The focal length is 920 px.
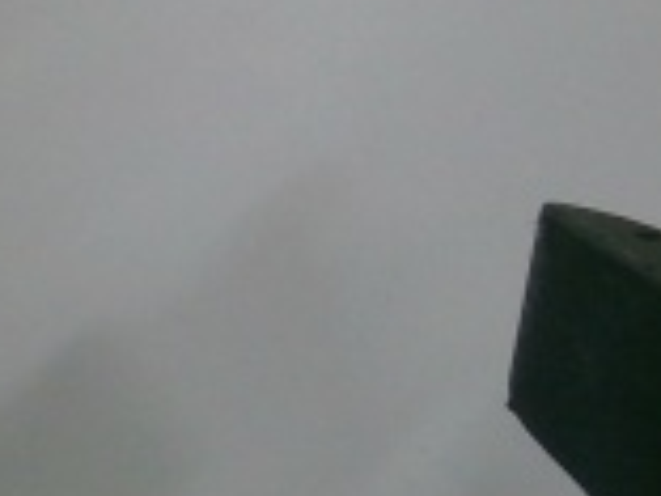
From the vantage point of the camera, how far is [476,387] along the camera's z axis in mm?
155

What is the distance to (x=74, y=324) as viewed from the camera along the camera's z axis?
0.456ft

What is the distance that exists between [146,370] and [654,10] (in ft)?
0.433

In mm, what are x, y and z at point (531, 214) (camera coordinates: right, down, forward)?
(34, -6, 174)

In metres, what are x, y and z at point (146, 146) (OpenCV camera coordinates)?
(-0.032, -0.018, 0.157)

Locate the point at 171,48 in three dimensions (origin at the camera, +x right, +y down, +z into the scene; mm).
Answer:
(-29, -37, 168)

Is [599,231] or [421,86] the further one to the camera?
[421,86]

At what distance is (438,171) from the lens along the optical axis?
172 mm

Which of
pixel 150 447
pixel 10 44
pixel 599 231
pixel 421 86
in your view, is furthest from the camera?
pixel 421 86

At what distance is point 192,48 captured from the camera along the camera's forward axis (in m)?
0.169

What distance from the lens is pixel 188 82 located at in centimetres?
16.5

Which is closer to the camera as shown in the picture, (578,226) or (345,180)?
(578,226)

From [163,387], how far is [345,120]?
2.42 inches

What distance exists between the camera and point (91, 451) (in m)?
0.131

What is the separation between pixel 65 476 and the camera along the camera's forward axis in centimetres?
12.9

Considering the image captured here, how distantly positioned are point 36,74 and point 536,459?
105 millimetres

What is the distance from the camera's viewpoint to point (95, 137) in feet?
0.508

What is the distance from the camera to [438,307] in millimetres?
160

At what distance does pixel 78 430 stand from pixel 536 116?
105 millimetres

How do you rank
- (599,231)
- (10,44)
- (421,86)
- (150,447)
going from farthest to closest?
(421,86)
(10,44)
(150,447)
(599,231)

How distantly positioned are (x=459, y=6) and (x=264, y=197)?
0.062 m

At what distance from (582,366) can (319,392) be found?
54 mm

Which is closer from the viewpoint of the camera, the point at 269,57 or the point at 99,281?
the point at 99,281
